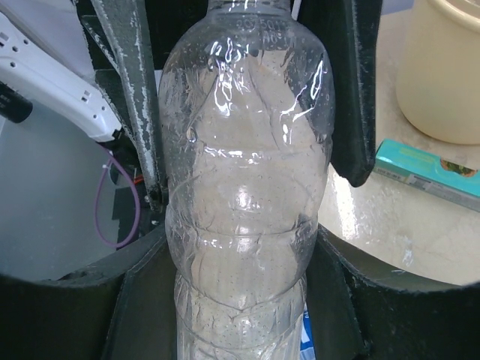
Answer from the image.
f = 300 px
Query: If the image were rotated by two quarter turns, would the pale tan bin near (445, 75) sit on the left or right?
Result: Left
Query: Suppose the flat teal box near (427, 174) moved straight down the image without any sideways drift. Would it end up in the left half of the frame?
Result: No
Query: To move the pale tan bin near (445, 75) away from the middle of the image, do I slide it right or left?
Result: Right
Query: In a per-half count of items, which half's total, right or left, does the flat teal box near (427, 174) add to?
Result: Right
